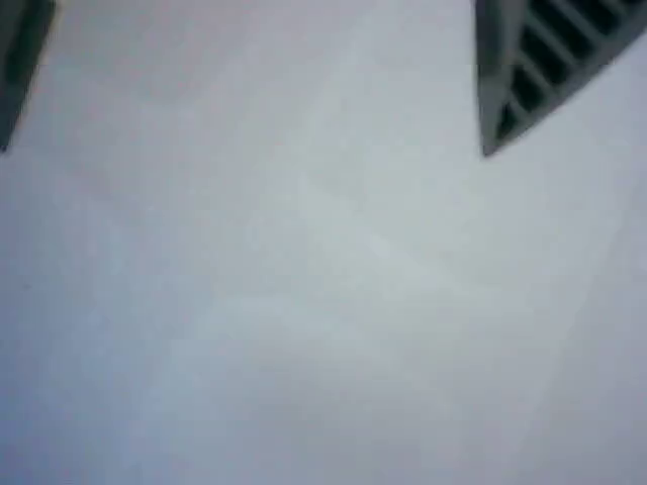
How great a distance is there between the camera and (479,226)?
0.185 metres

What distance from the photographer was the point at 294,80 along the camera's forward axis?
0.179 metres

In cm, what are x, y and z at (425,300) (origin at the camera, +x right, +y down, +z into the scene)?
(4.2, 2.4, 18.9)

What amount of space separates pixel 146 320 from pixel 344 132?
0.114 meters

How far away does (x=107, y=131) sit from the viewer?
0.183m

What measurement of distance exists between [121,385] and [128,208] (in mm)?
76

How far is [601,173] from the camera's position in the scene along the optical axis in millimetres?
181

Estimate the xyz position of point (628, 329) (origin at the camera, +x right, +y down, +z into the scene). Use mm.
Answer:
(126, 36, 189)

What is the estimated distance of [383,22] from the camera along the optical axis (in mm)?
176

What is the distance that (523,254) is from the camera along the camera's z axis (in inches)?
7.33

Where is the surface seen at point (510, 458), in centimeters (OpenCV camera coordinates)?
(8.0, 9.3, 19.7)

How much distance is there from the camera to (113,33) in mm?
178

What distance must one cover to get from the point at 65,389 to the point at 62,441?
0.95 inches

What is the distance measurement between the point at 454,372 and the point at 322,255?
75mm

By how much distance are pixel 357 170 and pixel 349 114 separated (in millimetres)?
22

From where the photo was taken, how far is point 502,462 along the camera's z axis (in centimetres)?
19.8

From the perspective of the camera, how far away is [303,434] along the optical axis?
19.8cm

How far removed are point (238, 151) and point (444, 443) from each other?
15.1 centimetres
